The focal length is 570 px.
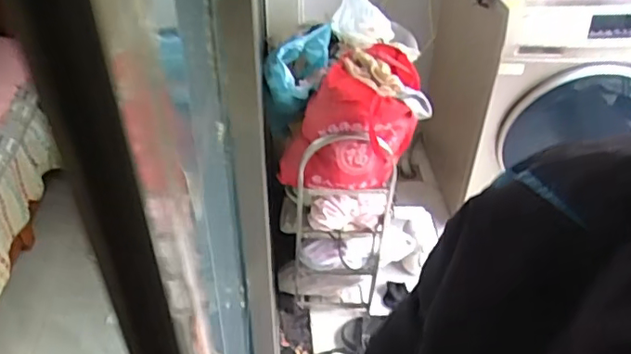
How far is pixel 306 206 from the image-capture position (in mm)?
1523

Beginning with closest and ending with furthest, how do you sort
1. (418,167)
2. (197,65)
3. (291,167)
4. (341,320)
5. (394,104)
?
1. (197,65)
2. (394,104)
3. (291,167)
4. (341,320)
5. (418,167)

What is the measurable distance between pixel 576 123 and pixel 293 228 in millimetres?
923

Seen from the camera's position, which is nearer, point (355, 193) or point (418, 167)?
point (355, 193)

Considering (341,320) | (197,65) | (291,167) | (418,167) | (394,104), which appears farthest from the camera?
(418,167)

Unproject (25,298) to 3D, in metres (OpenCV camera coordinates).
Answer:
(-0.872, 0.367, 1.702)

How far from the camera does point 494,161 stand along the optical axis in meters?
1.668

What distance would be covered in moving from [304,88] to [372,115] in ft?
0.651

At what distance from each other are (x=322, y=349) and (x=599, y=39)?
1134mm

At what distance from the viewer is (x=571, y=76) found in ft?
5.037

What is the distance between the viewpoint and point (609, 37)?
1479 millimetres

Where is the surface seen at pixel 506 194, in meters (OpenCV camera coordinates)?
(0.091, 0.008, 0.269)

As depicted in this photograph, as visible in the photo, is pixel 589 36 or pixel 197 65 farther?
pixel 589 36

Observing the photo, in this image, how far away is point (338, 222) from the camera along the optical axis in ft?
4.876

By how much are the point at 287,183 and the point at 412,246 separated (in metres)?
0.407

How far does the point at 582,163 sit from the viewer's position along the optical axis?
254 mm

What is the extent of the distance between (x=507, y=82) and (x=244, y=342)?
3.238 feet

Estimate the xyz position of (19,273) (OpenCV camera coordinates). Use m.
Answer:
(-0.900, 0.295, 1.722)

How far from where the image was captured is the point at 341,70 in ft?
4.118

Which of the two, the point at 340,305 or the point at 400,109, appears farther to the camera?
the point at 340,305

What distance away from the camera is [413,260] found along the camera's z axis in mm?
1713

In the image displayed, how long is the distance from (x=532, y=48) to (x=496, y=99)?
0.160 meters

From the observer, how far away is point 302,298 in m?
1.683
